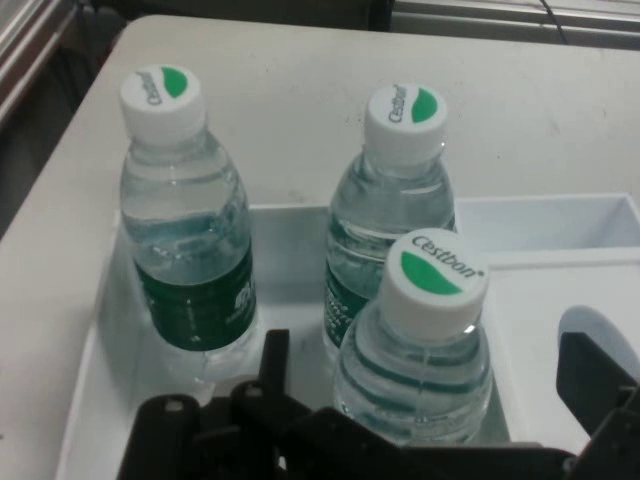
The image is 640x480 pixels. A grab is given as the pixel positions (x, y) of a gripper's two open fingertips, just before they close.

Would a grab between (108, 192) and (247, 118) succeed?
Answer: Yes

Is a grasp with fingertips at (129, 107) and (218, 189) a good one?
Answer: Yes

